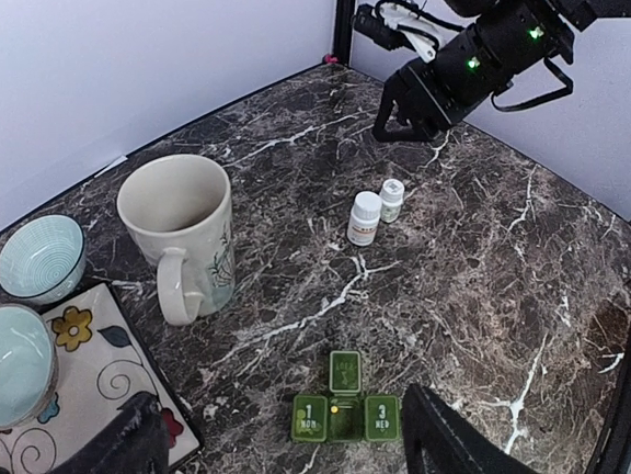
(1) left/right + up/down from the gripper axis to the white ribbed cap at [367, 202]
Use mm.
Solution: Move 91 millimeters right and 61 millimeters down.
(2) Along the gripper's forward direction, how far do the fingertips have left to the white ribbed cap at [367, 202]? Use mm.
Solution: About 298 millimeters, forward only.
